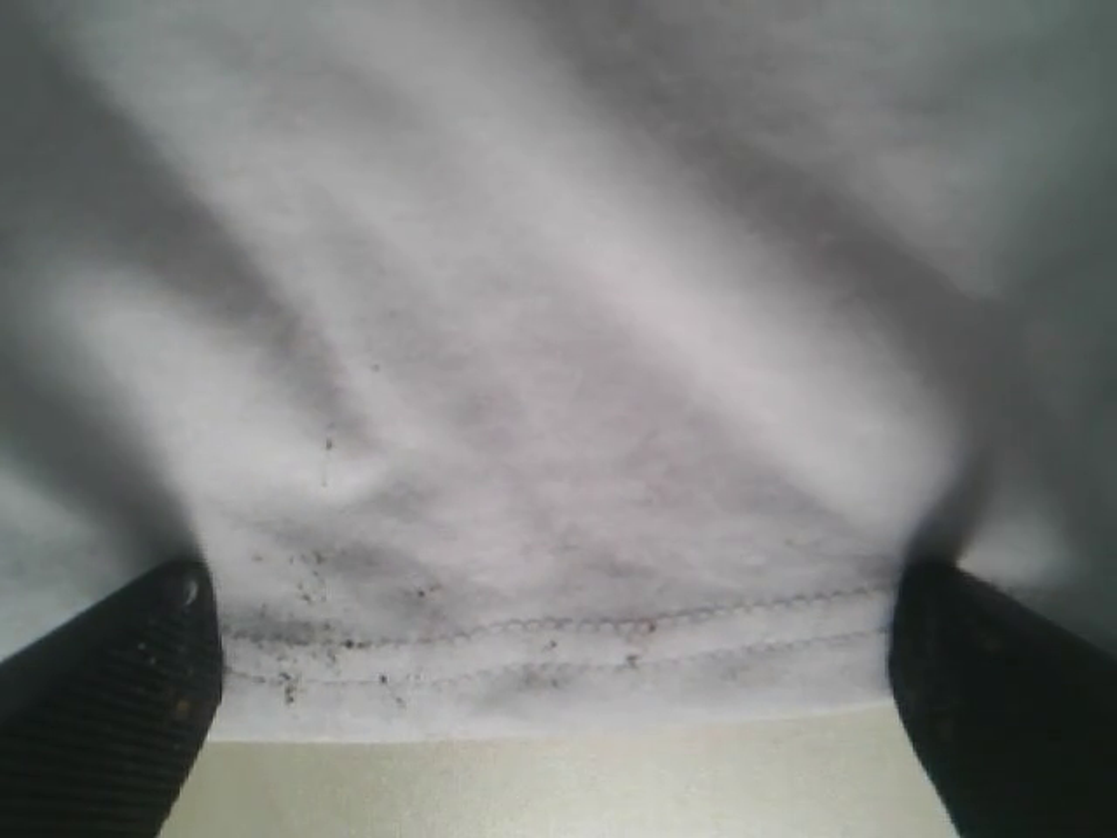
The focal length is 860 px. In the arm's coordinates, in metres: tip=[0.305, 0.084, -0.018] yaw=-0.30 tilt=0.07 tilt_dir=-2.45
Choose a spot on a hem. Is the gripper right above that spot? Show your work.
Hem: pixel (559, 638)
Spot straight below the gripper: (567, 613)
Offset right in the picture ≈ -0.001 m
Offset up in the picture ≈ -0.003 m
Picture right, in the arm's axes = (cos(yaw), sin(yaw)) = (cos(-0.30), sin(-0.30)) = (0.955, -0.296)
Picture up, in the arm's axes = (-sin(yaw), cos(yaw)) = (0.296, 0.955)
Move = offset right × picture right + offset up × picture up = -0.001 × (0.955, -0.296) + (-0.003) × (0.296, 0.955) = (-0.002, -0.003) m
New position = tip + move = (0.305, 0.084) + (-0.002, -0.003) = (0.303, 0.081) m
Length of the move = √((-0.002)² + (-0.003)²) = 0.004 m
Lined up (within 0.02 m)? 0.004 < 0.02, so yes
